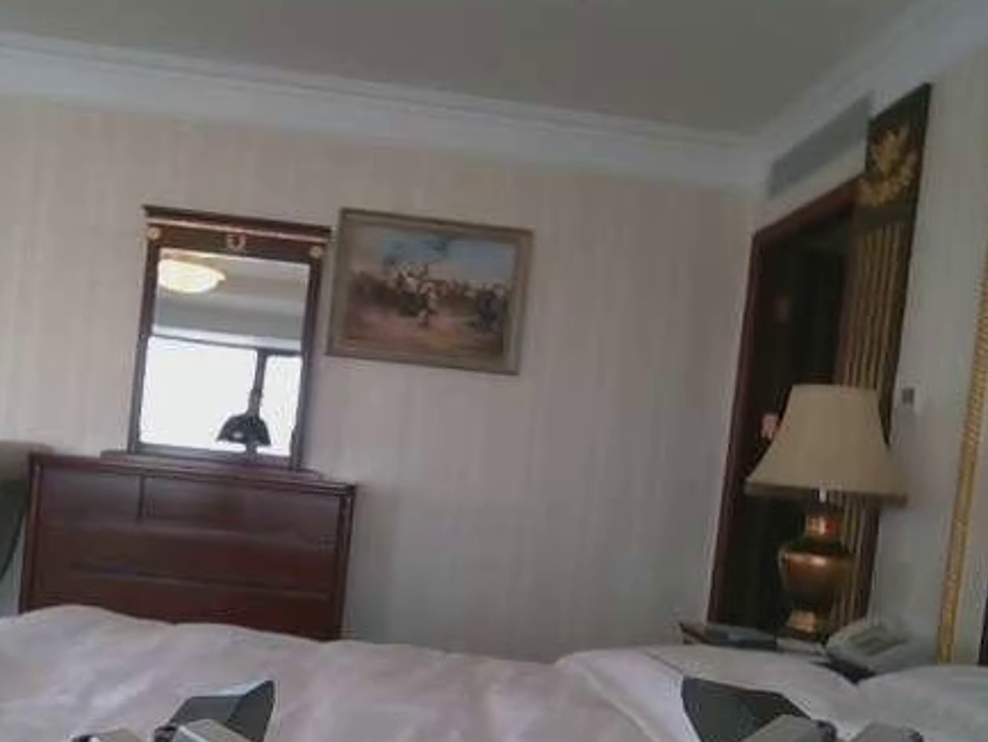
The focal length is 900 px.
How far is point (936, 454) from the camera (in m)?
2.320
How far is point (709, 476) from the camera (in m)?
3.676
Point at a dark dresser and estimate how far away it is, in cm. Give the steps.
Pixel: (162, 538)
Edge pixels: (28, 526), (347, 558)
Size in pixels = √((347 − 28)² + (558 − 526)²) = 321 px
Physical size ≈ 109.0 cm
Depth = focal length × physical size / size in pixels = 900 × 109.0 / 321 = 305.6 cm
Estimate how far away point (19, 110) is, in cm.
340.4
